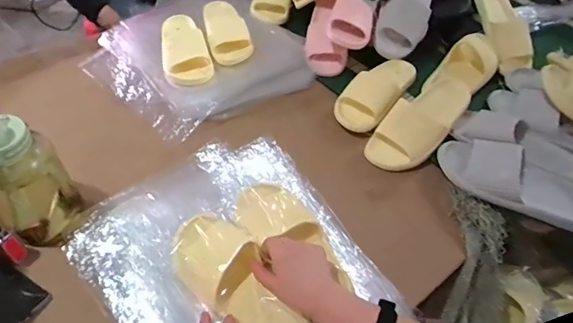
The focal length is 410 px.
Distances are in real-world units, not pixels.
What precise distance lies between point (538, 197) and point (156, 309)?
25.04 inches

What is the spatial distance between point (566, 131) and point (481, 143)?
20.4cm

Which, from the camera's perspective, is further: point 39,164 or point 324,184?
point 324,184

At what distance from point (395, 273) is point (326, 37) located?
0.528 metres

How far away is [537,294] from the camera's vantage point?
0.825 metres

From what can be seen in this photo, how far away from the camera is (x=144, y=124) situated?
0.814m

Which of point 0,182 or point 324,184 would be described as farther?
point 324,184

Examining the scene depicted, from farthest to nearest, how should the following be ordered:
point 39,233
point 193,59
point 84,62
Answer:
point 84,62 → point 193,59 → point 39,233

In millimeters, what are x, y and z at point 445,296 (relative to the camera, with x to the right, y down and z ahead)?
(264, 223, 676)

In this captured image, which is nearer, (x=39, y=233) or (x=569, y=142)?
(x=39, y=233)

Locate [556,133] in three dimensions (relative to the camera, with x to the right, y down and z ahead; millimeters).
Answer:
(539, -57, 803)

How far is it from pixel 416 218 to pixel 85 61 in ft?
2.749

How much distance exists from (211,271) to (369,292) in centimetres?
23.3

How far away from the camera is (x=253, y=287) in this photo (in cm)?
58.3

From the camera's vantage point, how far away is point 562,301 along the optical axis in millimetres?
810

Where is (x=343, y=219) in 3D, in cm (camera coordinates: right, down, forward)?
(11.1, 11.2, 78.6)

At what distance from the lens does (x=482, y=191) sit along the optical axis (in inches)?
27.84

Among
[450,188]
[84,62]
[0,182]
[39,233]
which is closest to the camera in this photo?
[0,182]

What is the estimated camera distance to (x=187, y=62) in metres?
0.869

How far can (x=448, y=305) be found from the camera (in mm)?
676

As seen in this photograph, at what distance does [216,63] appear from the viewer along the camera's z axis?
0.924m

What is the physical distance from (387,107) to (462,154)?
0.170m

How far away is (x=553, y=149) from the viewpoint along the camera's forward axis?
0.774 meters
